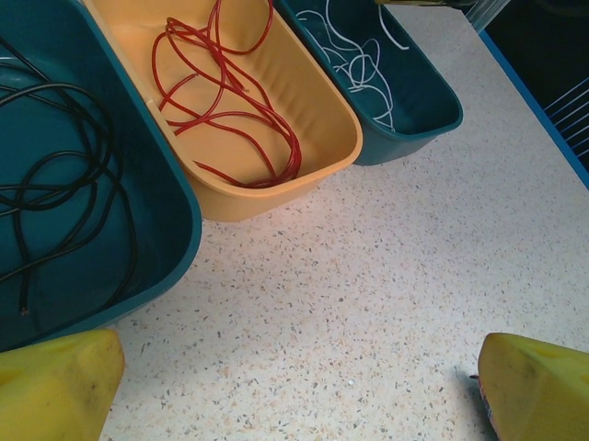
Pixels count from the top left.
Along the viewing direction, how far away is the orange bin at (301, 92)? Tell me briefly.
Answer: I'd say 340 millimeters.
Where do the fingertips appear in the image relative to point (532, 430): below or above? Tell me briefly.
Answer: The fingertips appear above point (532, 430) in the image.
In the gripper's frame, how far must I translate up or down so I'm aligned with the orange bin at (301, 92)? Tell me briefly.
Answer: You'd move 27 millimeters up.
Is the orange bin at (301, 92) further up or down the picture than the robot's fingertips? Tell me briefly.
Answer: The orange bin at (301, 92) is further up in the picture.
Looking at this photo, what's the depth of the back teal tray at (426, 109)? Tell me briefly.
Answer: I'd say 427 millimeters.
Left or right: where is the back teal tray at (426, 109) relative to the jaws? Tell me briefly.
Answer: Right!
